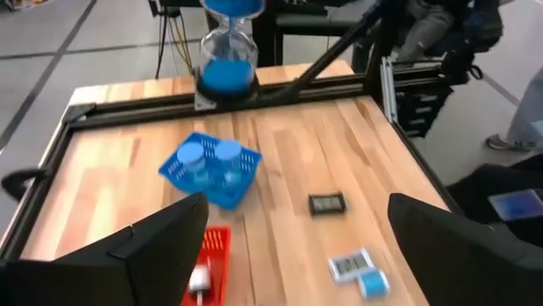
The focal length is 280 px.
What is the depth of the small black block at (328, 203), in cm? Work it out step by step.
True span ≈ 7.4 cm
Endpoints: (309, 205), (345, 203)
Span in pixels = √((345 − 309)² + (205 − 203)²) = 36 px
Depth = focal length × true span / span in pixels = 280 × 7.4 / 36 = 57.6 cm
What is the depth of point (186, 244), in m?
0.086
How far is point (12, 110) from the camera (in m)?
2.194
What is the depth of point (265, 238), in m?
0.521
